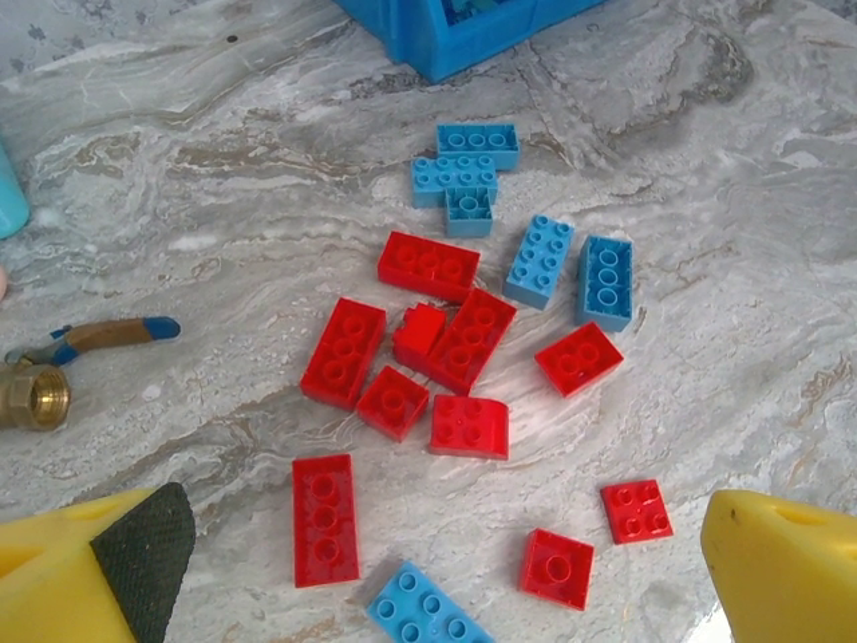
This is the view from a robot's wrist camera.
Input: A person faces the camera. To push the small brass fitting seen at (x=34, y=394) toward the red flat plastic bricks seen at (x=442, y=336), which way should they slide it, their right or left?
A. left
B. right
Output: A. left
Input: Would a rightward swipe starting at the red flat plastic bricks seen at (x=442, y=336), as seen by the camera, head toward the small brass fitting seen at (x=34, y=394)?
A. no
B. yes
Output: A. no
